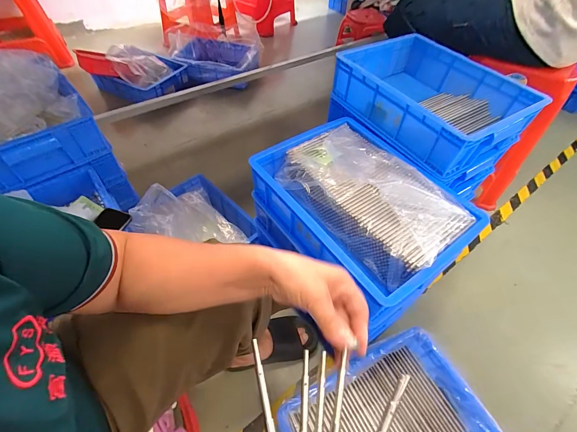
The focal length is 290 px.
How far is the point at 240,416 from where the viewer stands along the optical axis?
0.67 metres

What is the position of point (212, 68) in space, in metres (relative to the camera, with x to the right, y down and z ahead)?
(-0.383, -0.747, 1.448)

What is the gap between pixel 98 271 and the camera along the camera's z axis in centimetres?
28.8

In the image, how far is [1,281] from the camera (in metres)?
0.19

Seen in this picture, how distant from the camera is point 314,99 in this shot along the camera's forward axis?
174.8 cm

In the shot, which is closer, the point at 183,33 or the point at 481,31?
the point at 481,31

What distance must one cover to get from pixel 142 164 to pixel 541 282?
1.57 meters

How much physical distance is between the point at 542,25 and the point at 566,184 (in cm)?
70.9

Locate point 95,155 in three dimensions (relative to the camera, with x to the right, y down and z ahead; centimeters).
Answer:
(-49.3, -15.5, 73.1)

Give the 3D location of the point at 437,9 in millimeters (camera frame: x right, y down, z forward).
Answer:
(430, -597, 829)

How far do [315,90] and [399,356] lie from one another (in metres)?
1.48

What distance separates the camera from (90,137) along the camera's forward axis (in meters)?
0.70

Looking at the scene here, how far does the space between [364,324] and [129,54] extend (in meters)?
1.52

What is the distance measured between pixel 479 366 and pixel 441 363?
204mm

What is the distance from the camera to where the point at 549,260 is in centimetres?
97.3

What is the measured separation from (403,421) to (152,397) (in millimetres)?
587

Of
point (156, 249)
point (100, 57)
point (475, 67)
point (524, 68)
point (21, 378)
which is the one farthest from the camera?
point (100, 57)

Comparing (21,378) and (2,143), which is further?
(2,143)

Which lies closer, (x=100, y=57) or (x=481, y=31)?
(x=481, y=31)

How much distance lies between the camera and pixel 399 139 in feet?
2.24

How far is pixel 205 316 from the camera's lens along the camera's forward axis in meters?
0.37

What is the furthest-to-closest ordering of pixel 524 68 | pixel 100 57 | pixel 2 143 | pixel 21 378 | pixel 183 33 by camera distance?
1. pixel 183 33
2. pixel 100 57
3. pixel 524 68
4. pixel 2 143
5. pixel 21 378

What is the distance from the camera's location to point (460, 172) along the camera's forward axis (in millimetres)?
633
